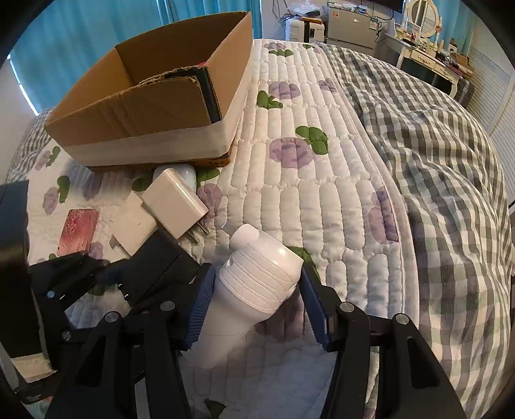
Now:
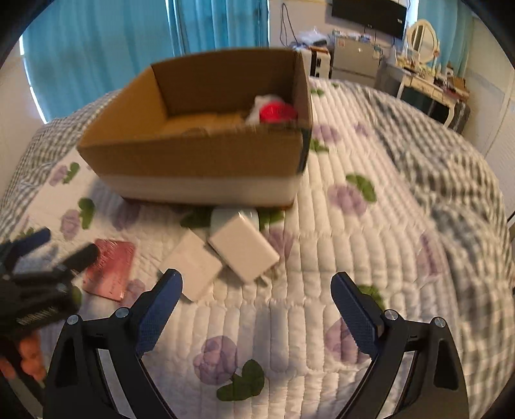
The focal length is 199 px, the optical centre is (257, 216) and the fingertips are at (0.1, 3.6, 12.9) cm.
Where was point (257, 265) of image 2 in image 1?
[184, 222]
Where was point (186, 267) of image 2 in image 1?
[127, 226]
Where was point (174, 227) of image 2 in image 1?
[126, 191]
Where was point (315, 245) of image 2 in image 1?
[242, 200]
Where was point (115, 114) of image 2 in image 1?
[81, 92]
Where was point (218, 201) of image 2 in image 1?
[154, 160]
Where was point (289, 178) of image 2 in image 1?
[208, 129]
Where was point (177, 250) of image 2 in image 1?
[122, 211]
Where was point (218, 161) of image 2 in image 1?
[138, 120]
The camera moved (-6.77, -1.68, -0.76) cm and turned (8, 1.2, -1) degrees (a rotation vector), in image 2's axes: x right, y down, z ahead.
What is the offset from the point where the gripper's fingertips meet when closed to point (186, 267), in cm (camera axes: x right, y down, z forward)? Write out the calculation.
In image 1: (127, 226)
Lens distortion: too large to triangulate
Depth by eye ≈ 17.0 cm
Right of the camera ≈ -6.5 cm
Down from the camera ≈ 4.7 cm
Offset = (right, down, depth) − fingertips = (-6.5, 4.7, 17.0) − (0.1, 3.6, 12.9) = (-6.6, 1.1, 4.1) cm
Between the fingers? no
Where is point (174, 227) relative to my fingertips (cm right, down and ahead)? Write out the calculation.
In image 1: (126, 191)
Lens distortion: too large to triangulate
Depth by eye ≈ 20.6 cm
Right of the camera ≈ -9.1 cm
Down from the camera ≈ 1.2 cm
Offset = (right, down, depth) − fingertips = (-9.1, 1.2, 20.6) − (0.1, 3.6, 12.9) = (-9.2, -2.4, 7.7) cm
Between the fingers? no
